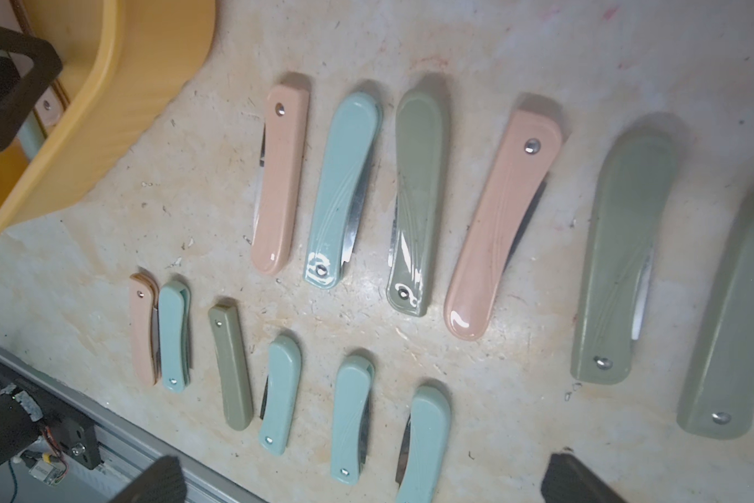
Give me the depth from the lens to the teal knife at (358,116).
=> The camera is 169 mm from the teal knife at (358,116).
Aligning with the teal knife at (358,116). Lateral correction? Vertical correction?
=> Go 6 mm to the left and 63 mm up.
